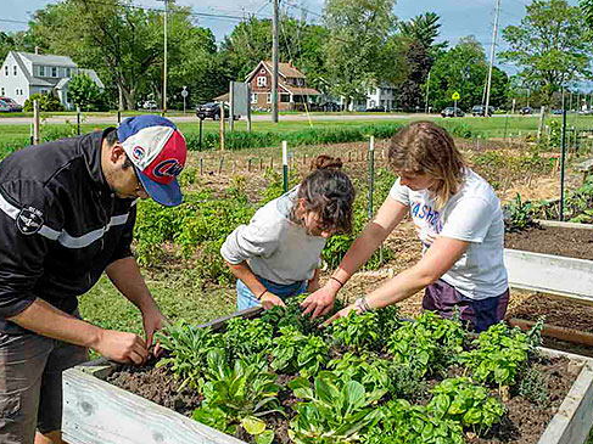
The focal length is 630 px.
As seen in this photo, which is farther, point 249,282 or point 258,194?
point 258,194

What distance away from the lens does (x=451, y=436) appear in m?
1.81

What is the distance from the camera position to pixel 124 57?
52208 millimetres

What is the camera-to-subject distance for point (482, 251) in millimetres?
2866

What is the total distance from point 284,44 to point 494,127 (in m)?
42.6

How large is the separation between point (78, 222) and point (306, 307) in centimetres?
112

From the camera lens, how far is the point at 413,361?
7.58ft

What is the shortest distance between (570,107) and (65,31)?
49.9m

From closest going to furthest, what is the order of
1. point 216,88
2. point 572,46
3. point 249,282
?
point 249,282
point 572,46
point 216,88

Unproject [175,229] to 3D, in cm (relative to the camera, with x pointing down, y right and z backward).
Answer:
(8, -130, -680)

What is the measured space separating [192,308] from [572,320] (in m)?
3.29

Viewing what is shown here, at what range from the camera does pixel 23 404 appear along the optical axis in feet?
7.46

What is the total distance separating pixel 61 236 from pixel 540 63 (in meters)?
50.7

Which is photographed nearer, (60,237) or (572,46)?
(60,237)

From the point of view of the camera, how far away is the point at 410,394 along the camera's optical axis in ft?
7.24

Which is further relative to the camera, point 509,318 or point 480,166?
point 480,166

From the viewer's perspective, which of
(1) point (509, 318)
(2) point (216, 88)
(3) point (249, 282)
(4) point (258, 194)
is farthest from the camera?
(2) point (216, 88)

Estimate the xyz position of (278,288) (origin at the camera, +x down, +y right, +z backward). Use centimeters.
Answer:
(34, -9, -319)

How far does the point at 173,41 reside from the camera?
5276cm

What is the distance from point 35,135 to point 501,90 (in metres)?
74.3

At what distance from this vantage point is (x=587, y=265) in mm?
4359

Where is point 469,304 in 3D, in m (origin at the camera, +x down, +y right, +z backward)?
(0.38, 0.80, -2.96)

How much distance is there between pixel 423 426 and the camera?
70.8 inches
